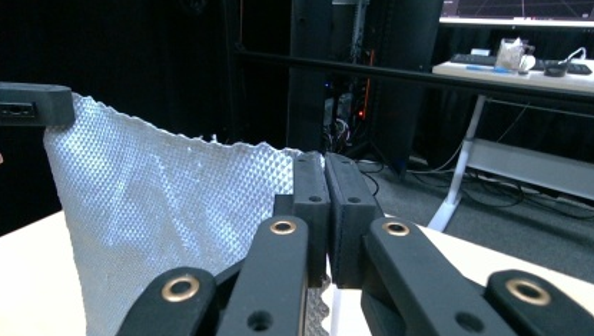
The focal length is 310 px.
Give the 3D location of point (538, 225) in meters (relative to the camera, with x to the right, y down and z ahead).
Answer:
(1.157, 0.274, 1.481)

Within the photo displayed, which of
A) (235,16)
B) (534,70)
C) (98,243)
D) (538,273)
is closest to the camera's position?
(98,243)

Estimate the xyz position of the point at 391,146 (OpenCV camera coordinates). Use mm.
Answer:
(532, -121, 1755)

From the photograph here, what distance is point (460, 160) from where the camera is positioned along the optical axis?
148.3 cm

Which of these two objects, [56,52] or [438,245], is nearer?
[438,245]

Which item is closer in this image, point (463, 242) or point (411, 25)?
point (463, 242)

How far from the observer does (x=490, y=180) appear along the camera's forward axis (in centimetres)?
180.0

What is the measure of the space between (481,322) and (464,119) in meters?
1.945

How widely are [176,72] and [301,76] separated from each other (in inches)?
22.28

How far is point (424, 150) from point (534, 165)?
0.648 m

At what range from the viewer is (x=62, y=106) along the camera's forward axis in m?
0.187

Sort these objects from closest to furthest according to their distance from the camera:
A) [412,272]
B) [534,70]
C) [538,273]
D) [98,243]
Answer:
[412,272] → [98,243] → [538,273] → [534,70]

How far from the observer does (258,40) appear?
142.6 centimetres

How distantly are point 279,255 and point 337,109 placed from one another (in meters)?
1.912

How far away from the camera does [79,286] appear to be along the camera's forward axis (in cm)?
37.2

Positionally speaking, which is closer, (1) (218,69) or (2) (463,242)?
(2) (463,242)

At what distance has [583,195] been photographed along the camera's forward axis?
4.233 ft

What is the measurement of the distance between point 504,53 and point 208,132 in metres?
1.312

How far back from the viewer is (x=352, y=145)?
201.4 cm

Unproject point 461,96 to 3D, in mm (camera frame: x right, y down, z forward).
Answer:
(911, -396, 1717)

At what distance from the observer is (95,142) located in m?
0.194

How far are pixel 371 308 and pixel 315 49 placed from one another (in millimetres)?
1553

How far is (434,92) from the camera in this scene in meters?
1.801
